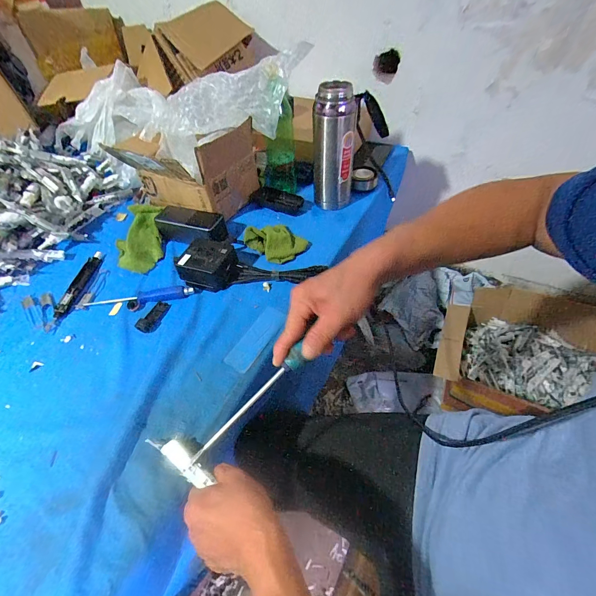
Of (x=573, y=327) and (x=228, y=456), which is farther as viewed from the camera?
(x=573, y=327)

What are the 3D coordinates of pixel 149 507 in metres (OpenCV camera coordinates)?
(-0.154, 0.218, 0.328)

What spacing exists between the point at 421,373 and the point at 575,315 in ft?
1.518

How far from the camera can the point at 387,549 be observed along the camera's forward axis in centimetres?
41.0

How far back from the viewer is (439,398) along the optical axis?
1.020 m

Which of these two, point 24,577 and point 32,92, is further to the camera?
point 32,92

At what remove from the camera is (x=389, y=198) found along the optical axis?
0.720 metres

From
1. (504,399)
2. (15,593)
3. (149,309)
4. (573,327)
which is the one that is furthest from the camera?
(573,327)

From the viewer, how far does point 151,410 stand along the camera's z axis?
397 millimetres

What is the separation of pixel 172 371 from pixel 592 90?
3.073 ft

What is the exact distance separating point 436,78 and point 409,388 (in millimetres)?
862

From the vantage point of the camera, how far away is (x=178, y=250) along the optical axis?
593 millimetres

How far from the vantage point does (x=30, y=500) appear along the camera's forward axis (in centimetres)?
34.1

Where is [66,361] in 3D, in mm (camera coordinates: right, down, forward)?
(-335, 92, 455)

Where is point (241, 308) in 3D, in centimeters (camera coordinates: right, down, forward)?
(-9.1, 1.8, 50.7)

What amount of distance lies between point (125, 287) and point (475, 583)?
1.934ft

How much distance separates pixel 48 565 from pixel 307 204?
64.6cm

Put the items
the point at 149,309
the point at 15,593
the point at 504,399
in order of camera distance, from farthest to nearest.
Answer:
the point at 504,399 > the point at 149,309 > the point at 15,593

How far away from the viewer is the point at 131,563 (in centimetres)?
30.2

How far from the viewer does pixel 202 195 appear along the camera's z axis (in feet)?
1.930

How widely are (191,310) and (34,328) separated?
0.247 m

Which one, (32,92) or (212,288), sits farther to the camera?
(32,92)

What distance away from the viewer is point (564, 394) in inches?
33.20
